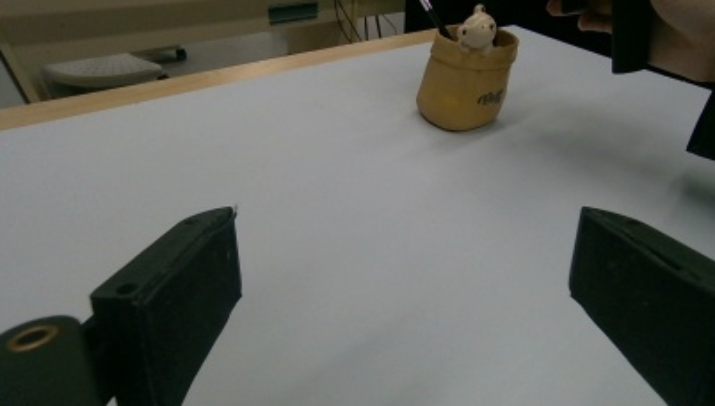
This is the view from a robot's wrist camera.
> So how much further back is the point at (159, 68) than the pot at (468, 88), then? Measure in centimetres. Digits only.
139.7
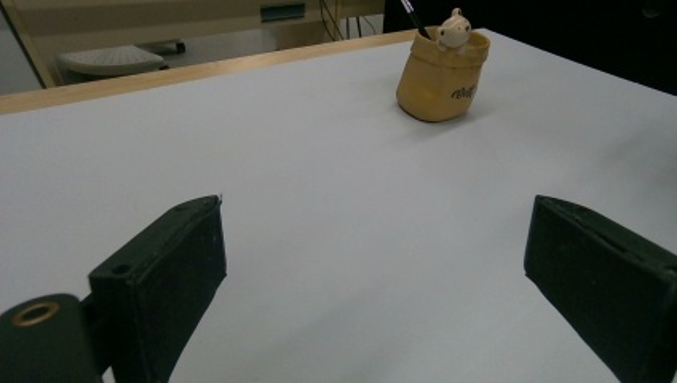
> So how much further back is the point at (516, 134) than the point at (203, 171), then? Measure in centimetres. Digits only.
8.2
